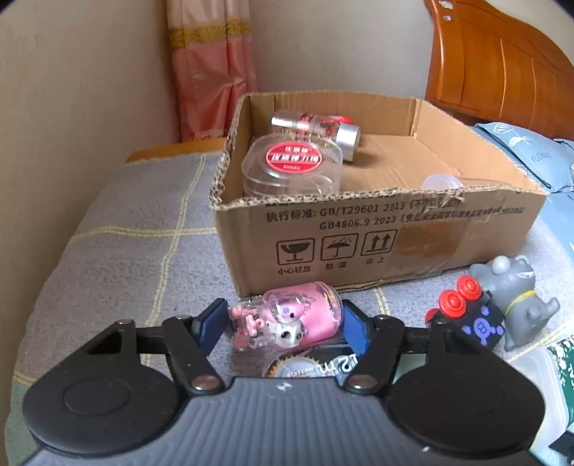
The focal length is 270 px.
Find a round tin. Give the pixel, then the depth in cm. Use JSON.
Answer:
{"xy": [309, 366], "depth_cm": 12.4}

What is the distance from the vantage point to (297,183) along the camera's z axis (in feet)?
0.580

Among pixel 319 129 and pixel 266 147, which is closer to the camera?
pixel 266 147

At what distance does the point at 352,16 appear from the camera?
2.389ft

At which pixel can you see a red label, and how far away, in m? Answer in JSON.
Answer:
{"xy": [291, 169], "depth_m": 0.186}

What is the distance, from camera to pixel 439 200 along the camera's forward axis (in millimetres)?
131

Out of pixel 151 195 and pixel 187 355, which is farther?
pixel 151 195

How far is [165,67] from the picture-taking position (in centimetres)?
57.6

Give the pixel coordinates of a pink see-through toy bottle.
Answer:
(305,319)

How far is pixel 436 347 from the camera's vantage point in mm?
68

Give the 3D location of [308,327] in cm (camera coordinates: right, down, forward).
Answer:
(1.2, 4.3, 12.8)

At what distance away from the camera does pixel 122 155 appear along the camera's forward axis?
432mm

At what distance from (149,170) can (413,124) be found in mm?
375

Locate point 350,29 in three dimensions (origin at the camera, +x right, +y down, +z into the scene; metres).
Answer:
(0.255, -0.810, 0.768)

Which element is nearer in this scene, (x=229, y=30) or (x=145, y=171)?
(x=145, y=171)

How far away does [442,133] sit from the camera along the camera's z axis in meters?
0.279

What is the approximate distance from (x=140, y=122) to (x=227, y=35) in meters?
0.322

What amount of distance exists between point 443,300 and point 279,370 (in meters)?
0.103

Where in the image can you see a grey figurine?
(513, 298)

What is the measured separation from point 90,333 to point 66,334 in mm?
25

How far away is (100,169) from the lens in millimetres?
361

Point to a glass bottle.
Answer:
(316, 125)

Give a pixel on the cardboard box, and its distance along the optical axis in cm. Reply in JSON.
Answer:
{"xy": [395, 229], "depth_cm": 14.2}
